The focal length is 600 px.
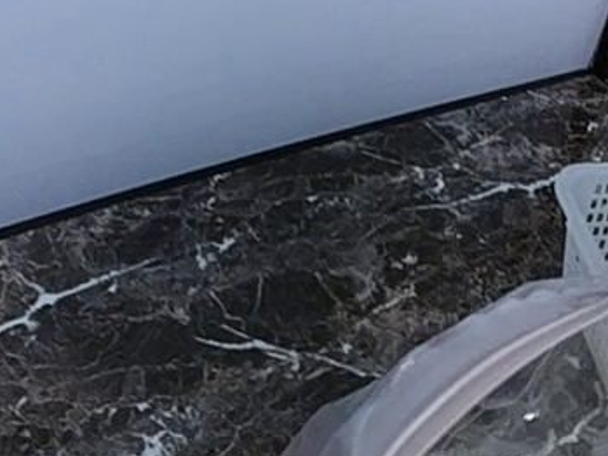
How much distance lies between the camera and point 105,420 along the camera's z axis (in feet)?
1.28

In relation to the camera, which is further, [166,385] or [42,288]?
[42,288]

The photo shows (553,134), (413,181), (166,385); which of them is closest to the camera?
(166,385)

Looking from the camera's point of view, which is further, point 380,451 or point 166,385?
point 166,385

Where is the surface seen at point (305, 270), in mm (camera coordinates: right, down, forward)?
(1, 35, 496)

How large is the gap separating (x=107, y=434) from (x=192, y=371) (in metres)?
0.08

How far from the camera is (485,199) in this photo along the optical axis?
56.8 cm

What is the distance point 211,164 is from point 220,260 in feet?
0.47

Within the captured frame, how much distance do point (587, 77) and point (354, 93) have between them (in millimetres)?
380

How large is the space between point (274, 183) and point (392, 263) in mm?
142

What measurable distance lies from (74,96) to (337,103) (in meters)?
0.28

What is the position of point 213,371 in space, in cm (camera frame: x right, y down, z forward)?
(-6.6, 10.5, 42.5)

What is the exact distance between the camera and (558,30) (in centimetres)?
72.3

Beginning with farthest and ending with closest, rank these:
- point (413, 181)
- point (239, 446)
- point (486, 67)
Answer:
point (486, 67) > point (413, 181) > point (239, 446)

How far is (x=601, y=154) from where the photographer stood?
634 mm

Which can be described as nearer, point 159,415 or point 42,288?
point 159,415

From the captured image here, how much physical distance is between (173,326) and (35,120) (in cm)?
21.6

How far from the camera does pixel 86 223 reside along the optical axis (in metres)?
0.52

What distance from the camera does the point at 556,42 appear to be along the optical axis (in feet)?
2.42

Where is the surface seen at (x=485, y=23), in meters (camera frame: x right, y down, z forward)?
(0.212, -0.240, 0.652)

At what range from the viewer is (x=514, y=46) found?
0.70m

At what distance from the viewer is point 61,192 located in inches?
21.33

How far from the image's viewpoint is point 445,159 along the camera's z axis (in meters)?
0.61
